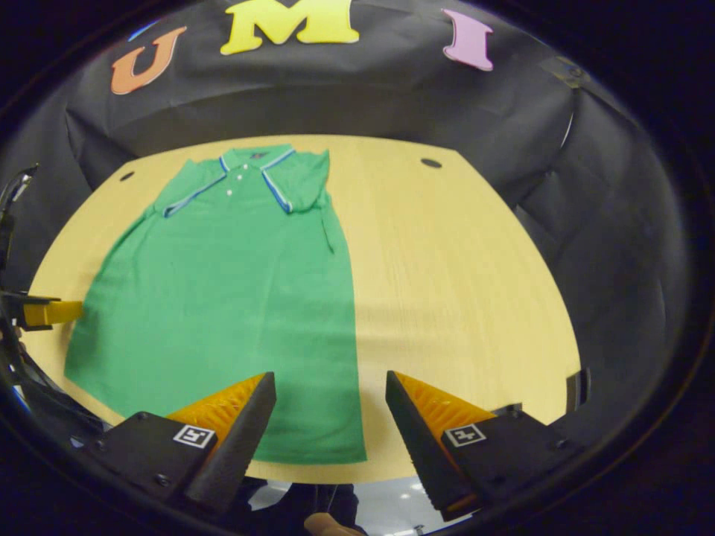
Can you tell how far the spot at (515, 176) is from the camera? Answer: 25.2 in
Can you tell how far the spot at (310, 140) is from the camera? Answer: 21.2 in
Can you tell how far the spot at (153, 319) is from the camera? Answer: 7.3 in
Can you tell how far the spot at (220, 118) is from the camera? Answer: 17.9 in
Can you tell how far the spot at (376, 152) is from the camera? Answer: 20.3 in
Can you tell how far the spot at (211, 268) is from the camera? Answer: 9.6 in
